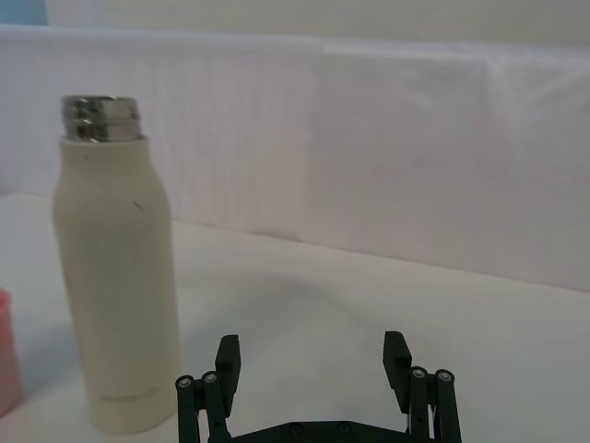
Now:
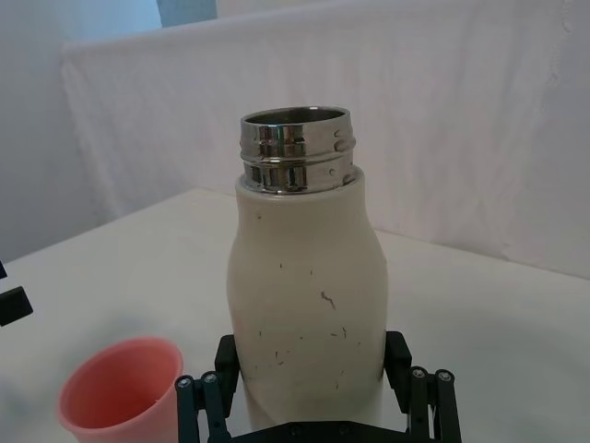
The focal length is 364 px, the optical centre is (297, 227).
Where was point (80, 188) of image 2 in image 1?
out of view
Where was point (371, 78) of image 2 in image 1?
[193, 98]
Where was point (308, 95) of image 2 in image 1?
[139, 106]
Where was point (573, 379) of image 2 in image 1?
[323, 304]
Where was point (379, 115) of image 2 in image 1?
[200, 128]
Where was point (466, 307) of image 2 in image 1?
[263, 272]
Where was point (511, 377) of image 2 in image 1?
[285, 308]
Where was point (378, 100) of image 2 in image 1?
[199, 115]
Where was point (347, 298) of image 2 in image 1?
[127, 195]
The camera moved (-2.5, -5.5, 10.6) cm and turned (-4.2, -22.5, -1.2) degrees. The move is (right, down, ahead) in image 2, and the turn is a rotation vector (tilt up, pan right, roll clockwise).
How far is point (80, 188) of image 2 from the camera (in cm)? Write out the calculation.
Match in image 1: out of view, so can't triangulate
Estimated depth ~ 90.3 cm
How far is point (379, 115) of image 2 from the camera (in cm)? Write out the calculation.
Match in image 1: (200, 128)
Lens distortion: small
With the camera's turn undone = (200, 128) rotated by (4.2, 22.5, 1.2) degrees = (347, 101)
Disparity in x = 347 - 379 = -32 px
Pixels from centre = 347 - 297 = 50 px
Depth = (focal length * move right - pixels from centre * move ahead) / disparity = (364 * (-2.5) - 50 * 10.6) / (-32) = (-910 - 530) / (-32) = -1440 / (-32) = 45.0 cm
